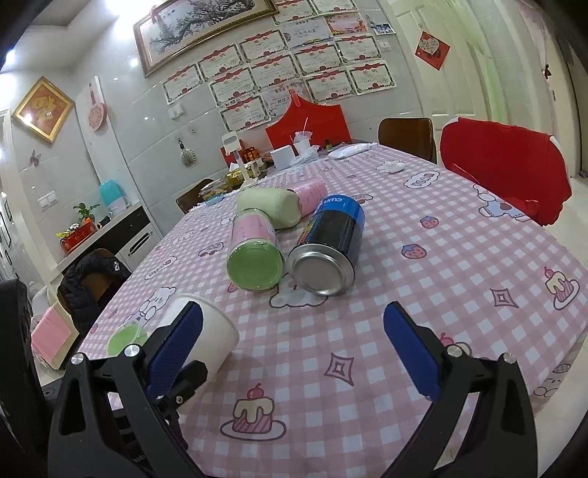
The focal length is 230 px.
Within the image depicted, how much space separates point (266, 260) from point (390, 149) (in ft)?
1.995

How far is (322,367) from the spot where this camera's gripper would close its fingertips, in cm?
7.1

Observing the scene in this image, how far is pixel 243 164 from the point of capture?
0.858m

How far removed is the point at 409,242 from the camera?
0.801 feet

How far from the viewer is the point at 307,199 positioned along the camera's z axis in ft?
1.276

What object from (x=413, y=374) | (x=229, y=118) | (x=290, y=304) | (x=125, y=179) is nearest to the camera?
(x=413, y=374)

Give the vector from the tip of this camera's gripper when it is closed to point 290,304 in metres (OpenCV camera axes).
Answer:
(-0.003, 0.030, 0.102)

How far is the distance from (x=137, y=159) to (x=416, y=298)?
175.5 cm

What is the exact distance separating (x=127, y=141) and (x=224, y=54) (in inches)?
35.55

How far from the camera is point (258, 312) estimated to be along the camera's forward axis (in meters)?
0.237

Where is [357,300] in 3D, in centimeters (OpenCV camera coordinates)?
(6.1, 5.7, 20.3)

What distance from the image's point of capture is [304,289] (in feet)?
0.728

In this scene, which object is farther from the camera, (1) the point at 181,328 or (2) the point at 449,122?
(2) the point at 449,122

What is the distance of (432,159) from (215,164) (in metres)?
1.201

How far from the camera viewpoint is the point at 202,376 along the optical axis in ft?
0.412

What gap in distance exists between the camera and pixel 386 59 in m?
0.977

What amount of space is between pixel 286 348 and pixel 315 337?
0.089 ft

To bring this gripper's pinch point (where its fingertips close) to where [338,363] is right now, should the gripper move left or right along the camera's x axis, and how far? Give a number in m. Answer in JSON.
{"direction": "right", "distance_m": 0.034}

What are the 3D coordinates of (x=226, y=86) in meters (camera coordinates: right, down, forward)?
(-0.390, -0.919, 1.085)

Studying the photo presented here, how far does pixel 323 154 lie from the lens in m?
0.889

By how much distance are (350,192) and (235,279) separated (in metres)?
0.296

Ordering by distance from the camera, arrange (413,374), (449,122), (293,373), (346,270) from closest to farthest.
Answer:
(413,374) < (293,373) < (346,270) < (449,122)

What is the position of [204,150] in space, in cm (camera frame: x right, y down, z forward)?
(-55.0, -56.4, 127.3)

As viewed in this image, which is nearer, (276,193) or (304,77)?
(276,193)

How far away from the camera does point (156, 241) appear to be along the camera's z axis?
1.473 meters

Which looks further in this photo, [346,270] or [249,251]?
[249,251]

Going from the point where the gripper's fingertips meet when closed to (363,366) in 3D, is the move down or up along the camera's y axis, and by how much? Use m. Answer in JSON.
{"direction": "down", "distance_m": 0.057}
